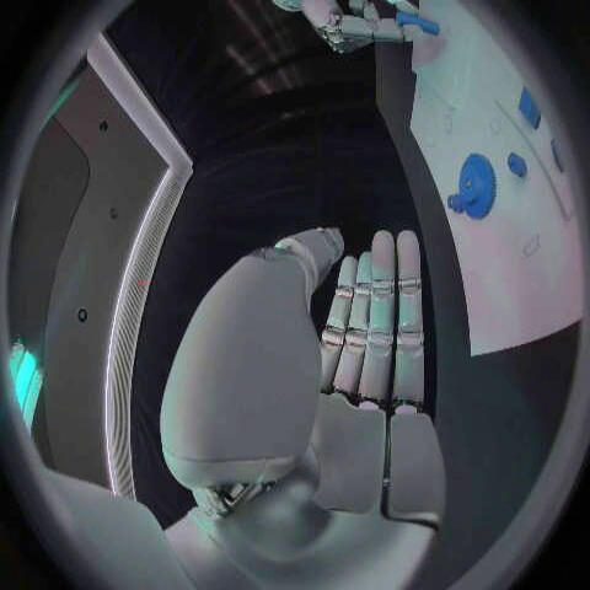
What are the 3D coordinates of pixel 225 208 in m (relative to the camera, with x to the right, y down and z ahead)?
(-0.474, -0.464, 0.981)

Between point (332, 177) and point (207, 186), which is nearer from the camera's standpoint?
point (332, 177)

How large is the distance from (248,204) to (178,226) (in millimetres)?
763

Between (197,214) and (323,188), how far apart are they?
3.178ft

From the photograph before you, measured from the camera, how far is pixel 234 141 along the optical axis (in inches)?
45.38

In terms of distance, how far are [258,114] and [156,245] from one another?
3.986ft

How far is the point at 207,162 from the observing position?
50.14 inches

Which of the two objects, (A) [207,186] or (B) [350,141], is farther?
(A) [207,186]

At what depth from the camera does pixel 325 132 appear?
2.831ft

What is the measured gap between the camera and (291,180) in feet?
2.789

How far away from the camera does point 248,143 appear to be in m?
1.092

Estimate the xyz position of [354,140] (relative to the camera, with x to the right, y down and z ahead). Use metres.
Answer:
(0.336, -0.729, 0.779)

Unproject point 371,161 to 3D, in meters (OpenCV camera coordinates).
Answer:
(0.390, -0.565, 0.712)

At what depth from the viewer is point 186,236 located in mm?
1068

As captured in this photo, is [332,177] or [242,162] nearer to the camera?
[332,177]

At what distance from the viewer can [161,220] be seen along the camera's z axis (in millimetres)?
1171

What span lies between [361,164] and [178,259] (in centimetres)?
129.6

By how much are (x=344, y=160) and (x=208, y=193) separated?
102.3 centimetres

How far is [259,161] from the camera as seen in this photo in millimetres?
986

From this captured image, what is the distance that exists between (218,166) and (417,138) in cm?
145.7

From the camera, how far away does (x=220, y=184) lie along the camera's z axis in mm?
1077
